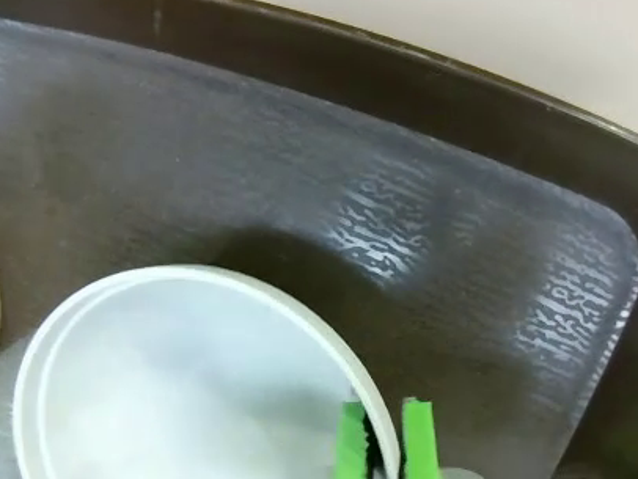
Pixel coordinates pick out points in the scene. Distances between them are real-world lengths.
**How far is it from the spot at pixel [467, 319] over to the spot at pixel [201, 346]?**
roughly 81 millimeters

**How far is it from the spot at pixel [362, 352] over to the spot at pixel [18, 170]?**
roughly 146 millimeters

**How far is it from the spot at pixel [214, 173] over to the spot at pixel [260, 478]?**
roughly 98 millimeters

**What's the depth to the spot at pixel [201, 346]?**
Close to 164 millimeters.

